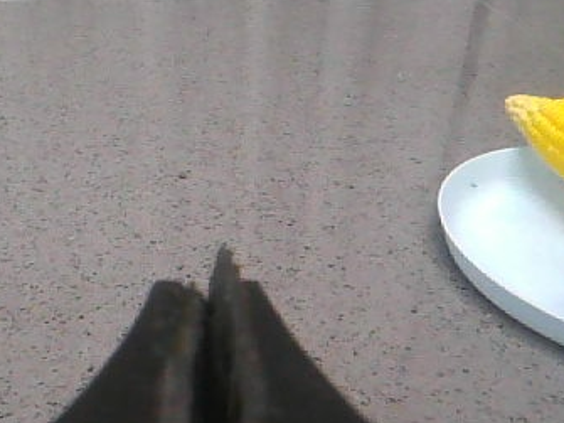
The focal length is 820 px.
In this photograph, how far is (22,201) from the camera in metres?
0.437

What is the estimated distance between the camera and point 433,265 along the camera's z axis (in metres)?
0.419

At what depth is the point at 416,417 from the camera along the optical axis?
33.0 centimetres

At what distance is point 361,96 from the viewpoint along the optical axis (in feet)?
1.959

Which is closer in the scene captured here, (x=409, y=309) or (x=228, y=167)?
(x=409, y=309)

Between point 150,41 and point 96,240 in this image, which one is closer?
point 96,240

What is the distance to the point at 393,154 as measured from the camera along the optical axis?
1.708 ft

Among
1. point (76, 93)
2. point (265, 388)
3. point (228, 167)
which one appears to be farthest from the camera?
point (76, 93)

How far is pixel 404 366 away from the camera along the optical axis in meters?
0.354

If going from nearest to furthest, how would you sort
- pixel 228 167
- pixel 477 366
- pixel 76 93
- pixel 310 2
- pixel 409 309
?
pixel 477 366
pixel 409 309
pixel 228 167
pixel 76 93
pixel 310 2

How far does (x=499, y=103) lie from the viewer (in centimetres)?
60.3

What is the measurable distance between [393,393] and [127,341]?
25.3cm

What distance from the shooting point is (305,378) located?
93 millimetres

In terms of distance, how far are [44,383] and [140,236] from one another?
0.361 feet

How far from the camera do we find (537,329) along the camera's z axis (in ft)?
1.234

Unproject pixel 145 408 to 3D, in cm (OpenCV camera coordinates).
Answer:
(-1.4, 2.0, 8.3)

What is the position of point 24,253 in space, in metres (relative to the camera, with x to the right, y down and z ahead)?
(-0.126, 0.021, 0.397)

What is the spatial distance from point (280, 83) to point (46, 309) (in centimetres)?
29.9

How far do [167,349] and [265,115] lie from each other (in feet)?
1.526

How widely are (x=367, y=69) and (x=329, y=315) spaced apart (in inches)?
12.33

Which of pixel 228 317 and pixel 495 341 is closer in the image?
pixel 228 317

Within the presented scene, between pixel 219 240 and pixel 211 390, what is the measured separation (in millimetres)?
316

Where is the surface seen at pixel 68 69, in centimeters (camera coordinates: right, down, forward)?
(-15.9, -10.5, 60.1)
